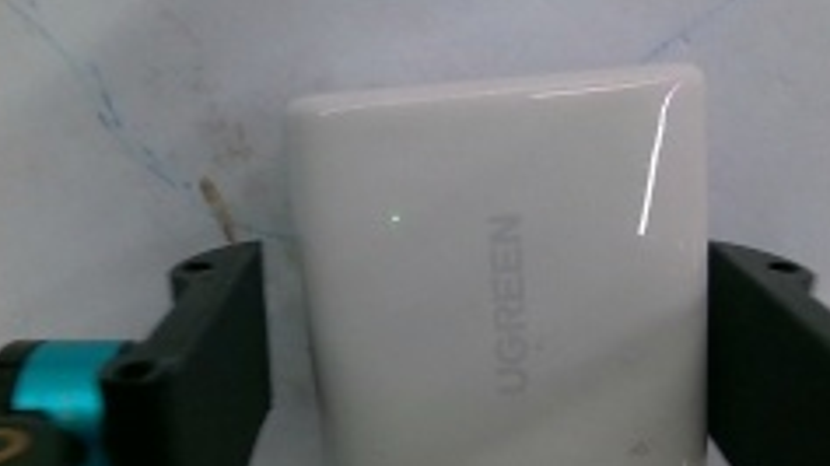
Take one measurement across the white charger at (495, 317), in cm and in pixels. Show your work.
Real span ≈ 4.4 cm
Edges: (312, 326), (704, 308)
Apparent span = √((704 - 312)² + (326 - 308)²) = 392 px
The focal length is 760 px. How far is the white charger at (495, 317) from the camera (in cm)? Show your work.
Depth = focal length × real span / apparent span = 760 × 4.4 / 392 = 8.5 cm
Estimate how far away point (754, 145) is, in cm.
10.2
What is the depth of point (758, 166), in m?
0.102
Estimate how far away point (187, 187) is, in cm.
10.5
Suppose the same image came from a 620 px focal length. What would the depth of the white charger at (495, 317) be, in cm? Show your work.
Depth = focal length × real span / apparent span = 620 × 4.4 / 392 = 7.0 cm
